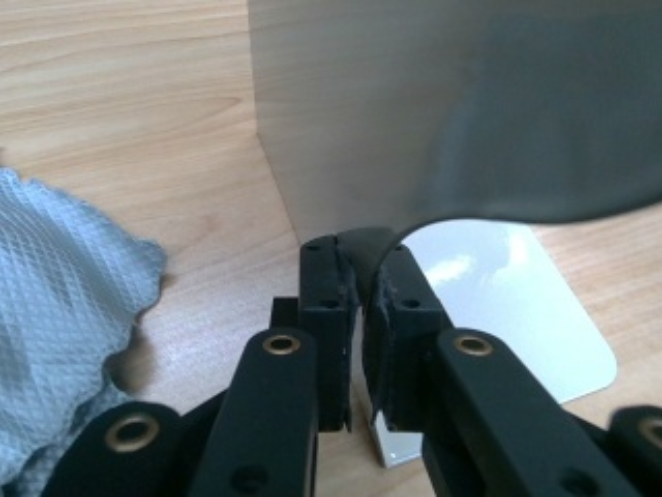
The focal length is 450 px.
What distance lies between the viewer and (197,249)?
15.6 cm

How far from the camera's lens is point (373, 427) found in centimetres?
12.8

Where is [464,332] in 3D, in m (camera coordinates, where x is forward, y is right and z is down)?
(0.075, 0.022, 0.014)

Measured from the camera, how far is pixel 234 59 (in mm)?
212

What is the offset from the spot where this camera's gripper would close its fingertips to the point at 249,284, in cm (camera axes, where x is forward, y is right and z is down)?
(3.7, -3.1, 0.5)

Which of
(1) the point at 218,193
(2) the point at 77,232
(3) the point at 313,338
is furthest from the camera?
(1) the point at 218,193

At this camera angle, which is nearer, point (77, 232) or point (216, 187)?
point (77, 232)

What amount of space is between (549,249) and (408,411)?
0.115m

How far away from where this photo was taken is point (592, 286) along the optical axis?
0.164 meters

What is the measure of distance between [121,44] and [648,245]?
244mm

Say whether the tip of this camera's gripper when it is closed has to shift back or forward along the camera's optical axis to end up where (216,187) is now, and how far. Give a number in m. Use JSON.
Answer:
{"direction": "forward", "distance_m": 0.057}

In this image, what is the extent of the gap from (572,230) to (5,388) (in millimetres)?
191

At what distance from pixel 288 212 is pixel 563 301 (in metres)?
0.099

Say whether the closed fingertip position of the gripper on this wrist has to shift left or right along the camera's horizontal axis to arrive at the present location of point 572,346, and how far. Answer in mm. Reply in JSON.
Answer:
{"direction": "right", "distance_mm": 71}

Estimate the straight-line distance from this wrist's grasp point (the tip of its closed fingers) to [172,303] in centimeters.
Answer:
6.4

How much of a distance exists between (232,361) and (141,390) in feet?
0.091

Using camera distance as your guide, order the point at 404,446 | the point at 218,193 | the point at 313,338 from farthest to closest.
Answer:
the point at 218,193
the point at 404,446
the point at 313,338

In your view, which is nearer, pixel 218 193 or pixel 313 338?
pixel 313 338

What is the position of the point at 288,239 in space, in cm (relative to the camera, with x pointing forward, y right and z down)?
(16.2, -1.6, -0.3)

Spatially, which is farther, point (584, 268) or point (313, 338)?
point (584, 268)

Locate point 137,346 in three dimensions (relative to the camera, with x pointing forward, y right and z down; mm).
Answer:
(136, -60, 30)

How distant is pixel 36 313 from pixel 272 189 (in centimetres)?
8.9

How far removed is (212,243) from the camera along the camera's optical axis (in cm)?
15.8

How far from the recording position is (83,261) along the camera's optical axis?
0.137 metres

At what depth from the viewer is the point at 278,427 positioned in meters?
0.055

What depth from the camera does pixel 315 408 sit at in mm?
63

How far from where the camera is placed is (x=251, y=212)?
16.6cm
